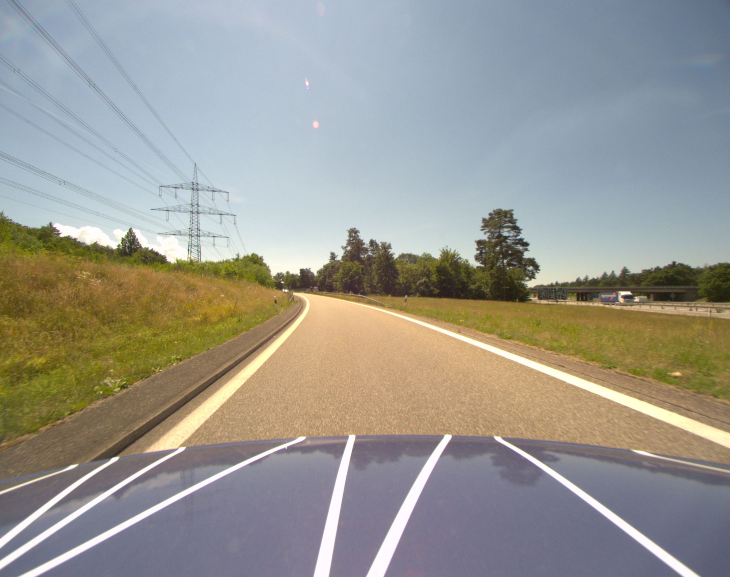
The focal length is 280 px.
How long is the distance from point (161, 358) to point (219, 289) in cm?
1385

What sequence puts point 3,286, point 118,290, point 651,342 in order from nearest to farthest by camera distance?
1. point 3,286
2. point 651,342
3. point 118,290

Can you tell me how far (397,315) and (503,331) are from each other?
7.09 meters

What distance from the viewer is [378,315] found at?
649 inches

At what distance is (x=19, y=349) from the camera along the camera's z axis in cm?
513

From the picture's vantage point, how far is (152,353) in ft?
22.2

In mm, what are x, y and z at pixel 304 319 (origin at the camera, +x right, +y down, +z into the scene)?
(-3417, 1770, 15862)

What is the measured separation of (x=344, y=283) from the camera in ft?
190

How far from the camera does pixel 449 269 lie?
53.9m

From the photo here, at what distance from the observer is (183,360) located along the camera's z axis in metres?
5.94

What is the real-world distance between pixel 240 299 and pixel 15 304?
47.0 ft

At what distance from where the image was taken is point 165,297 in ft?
36.2

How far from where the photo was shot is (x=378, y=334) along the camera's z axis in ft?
32.7

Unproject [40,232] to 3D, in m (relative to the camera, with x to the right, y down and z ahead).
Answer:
(-85.04, -14.53, 70.89)

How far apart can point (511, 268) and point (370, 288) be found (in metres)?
34.4

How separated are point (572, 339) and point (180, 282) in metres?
17.1

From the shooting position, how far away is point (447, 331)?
33.3 feet

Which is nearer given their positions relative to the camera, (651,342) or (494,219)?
(651,342)

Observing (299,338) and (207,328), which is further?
(207,328)

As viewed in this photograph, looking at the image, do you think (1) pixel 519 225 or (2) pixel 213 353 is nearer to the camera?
(2) pixel 213 353

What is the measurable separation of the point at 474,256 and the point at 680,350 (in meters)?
57.9

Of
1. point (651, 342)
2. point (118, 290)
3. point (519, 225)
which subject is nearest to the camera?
point (651, 342)

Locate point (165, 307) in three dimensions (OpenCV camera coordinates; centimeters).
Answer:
(-786, 73, 1083)
